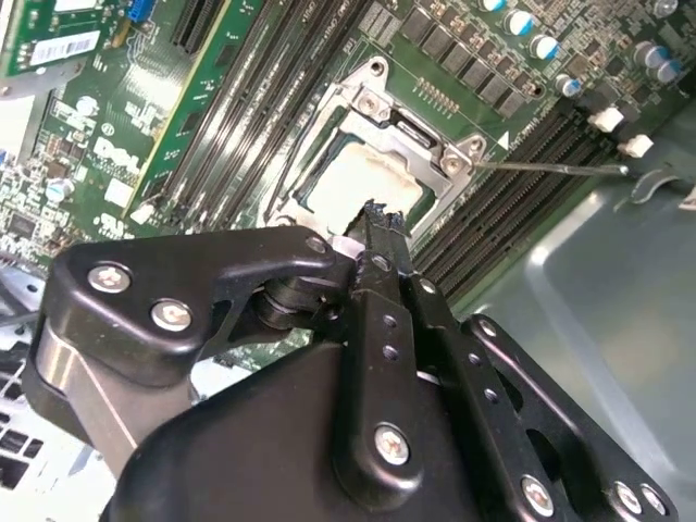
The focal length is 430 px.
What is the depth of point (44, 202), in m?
0.21
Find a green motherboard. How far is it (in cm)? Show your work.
Pixel: (211, 114)
Edge pixels: (33, 152), (634, 152)
Apparent size = 634 − 33 = 601 px
Real size ≈ 26.4 cm
Depth = focal length × real size ÷ apparent size = 430 × 26.4 ÷ 601 = 18.9 cm
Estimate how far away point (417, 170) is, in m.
0.19
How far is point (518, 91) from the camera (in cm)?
18.0
